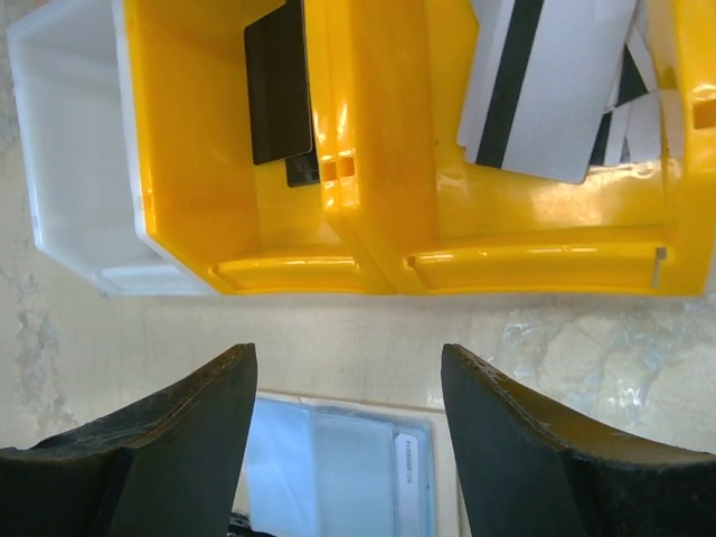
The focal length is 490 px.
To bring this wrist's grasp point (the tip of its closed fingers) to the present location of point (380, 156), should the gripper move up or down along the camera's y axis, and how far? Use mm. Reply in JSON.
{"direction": "up", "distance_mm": 73}

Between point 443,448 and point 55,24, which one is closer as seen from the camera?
point 443,448

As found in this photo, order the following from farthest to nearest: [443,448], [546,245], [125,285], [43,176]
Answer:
[125,285], [43,176], [443,448], [546,245]

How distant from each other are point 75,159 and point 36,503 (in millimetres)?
337

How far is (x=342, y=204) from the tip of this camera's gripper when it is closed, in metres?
0.065

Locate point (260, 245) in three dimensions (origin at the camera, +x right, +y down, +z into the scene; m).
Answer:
(-0.062, -0.014, 0.307)

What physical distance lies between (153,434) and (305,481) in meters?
0.256

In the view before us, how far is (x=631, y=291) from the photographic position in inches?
7.14

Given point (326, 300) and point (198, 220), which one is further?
point (326, 300)

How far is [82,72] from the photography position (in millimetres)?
330

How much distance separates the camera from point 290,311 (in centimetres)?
30.9

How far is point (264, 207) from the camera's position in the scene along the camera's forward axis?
0.306 meters

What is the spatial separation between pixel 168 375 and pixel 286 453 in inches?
5.04

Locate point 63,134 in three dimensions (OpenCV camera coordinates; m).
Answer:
(-0.197, -0.089, 0.321)

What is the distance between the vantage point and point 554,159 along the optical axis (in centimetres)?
21.1

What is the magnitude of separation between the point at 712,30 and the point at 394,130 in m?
0.110

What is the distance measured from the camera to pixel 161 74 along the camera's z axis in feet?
0.816

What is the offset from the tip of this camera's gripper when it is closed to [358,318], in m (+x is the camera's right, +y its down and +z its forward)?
(0.004, 0.001, 0.136)

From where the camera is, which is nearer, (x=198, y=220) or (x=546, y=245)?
(x=546, y=245)

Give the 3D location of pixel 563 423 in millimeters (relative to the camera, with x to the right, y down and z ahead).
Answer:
(35, 27, 83)

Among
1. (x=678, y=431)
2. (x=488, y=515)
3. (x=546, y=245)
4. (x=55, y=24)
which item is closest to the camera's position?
(x=488, y=515)

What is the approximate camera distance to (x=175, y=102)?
0.255 m

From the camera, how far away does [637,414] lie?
21.4 cm

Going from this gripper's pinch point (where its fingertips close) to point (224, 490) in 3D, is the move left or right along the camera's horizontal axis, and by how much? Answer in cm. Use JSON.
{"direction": "left", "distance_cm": 2.7}

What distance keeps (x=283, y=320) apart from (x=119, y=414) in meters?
0.226

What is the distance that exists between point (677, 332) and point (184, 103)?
0.858ft

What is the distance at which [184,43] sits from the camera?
10.28 inches
